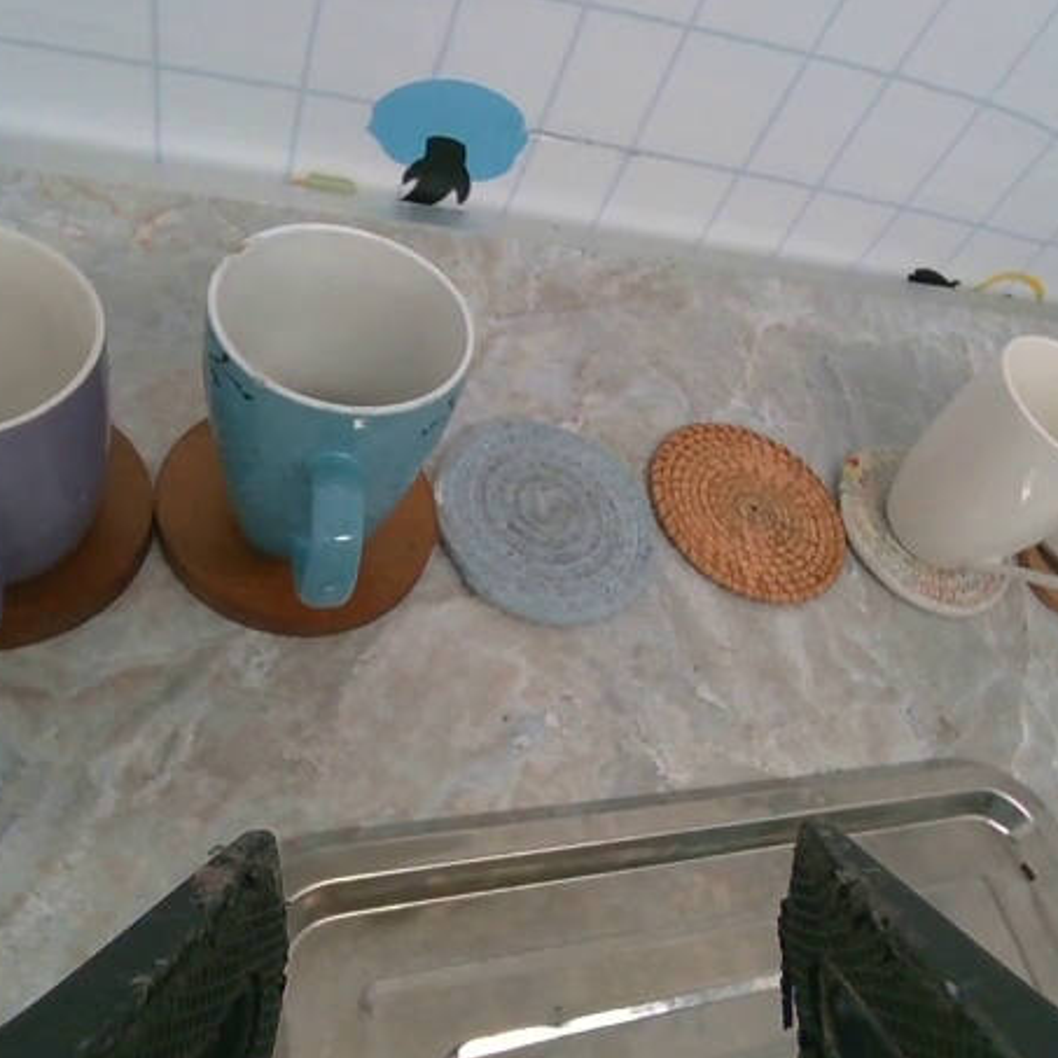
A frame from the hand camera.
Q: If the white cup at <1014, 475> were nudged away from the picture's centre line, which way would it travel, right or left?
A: right
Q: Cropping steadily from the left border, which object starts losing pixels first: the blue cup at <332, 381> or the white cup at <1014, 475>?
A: the blue cup
